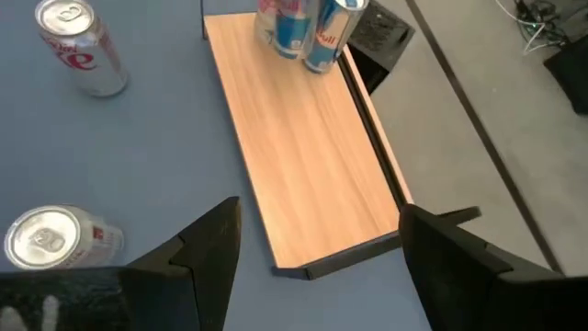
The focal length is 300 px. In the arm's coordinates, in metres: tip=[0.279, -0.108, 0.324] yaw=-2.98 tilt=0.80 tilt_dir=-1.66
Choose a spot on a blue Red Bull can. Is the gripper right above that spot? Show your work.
Blue Red Bull can: at (285, 45)
Spot straight below the gripper: (245, 272)
Gap right in the picture ≈ 0.022 m
Gap up in the picture ≈ 0.284 m
Picture right, in the arm's axes = (cos(yaw), sin(yaw)) = (cos(-2.98), sin(-2.98)) = (-0.987, -0.161)
Picture up, in the arm's axes = (-sin(yaw), cos(yaw)) = (0.161, -0.987)
Move = gap right × picture right + gap up × picture up = 0.022 × (-0.987, -0.161) + 0.284 × (0.161, -0.987) = (0.024, -0.284) m
New position = tip + move = (0.279, -0.108) + (0.024, -0.284) = (0.303, -0.392) m
Distance to move = √(0.024² + (-0.284)²) = 0.285 m
Lined up (within 0.02 m)? 0.285 ≥ 0.02, so no
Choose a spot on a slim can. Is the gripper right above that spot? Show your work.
Slim can: at (337, 28)
Spot straight below the gripper: (245, 272)
Gap right in the picture ≈ 0.085 m
Gap up in the picture ≈ 0.297 m
Picture right, in the arm's axes = (cos(yaw), sin(yaw)) = (cos(-2.98), sin(-2.98)) = (-0.987, -0.161)
Picture up, in the arm's axes = (-sin(yaw), cos(yaw)) = (0.161, -0.987)
Move = gap right × picture right + gap up × picture up = 0.085 × (-0.987, -0.161) + 0.297 × (0.161, -0.987) = (-0.036, -0.307) m
New position = tip + move = (0.279, -0.108) + (-0.036, -0.307) = (0.243, -0.415) m
Distance to move = √((-0.036)² + (-0.307)²) = 0.309 m
Lined up (within 0.02 m)? 0.309 ≥ 0.02, so no
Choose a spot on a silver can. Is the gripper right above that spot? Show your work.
Silver can: at (74, 32)
Spot straight below the gripper: (245, 272)
Gap right in the picture ≈ -0.213 m
Gap up in the picture ≈ 0.233 m
Picture right, in the arm's axes = (cos(yaw), sin(yaw)) = (cos(-2.98), sin(-2.98)) = (-0.987, -0.161)
Picture up, in the arm's axes = (-sin(yaw), cos(yaw)) = (0.161, -0.987)
Move = gap right × picture right + gap up × picture up = -0.213 × (-0.987, -0.161) + 0.233 × (0.161, -0.987) = (0.248, -0.196) m
New position = tip + move = (0.279, -0.108) + (0.248, -0.196) = (0.527, -0.304) m
Distance to move = √(0.248² + (-0.196)²) = 0.316 m
Lined up (within 0.02 m)? 0.316 ≥ 0.02, so no
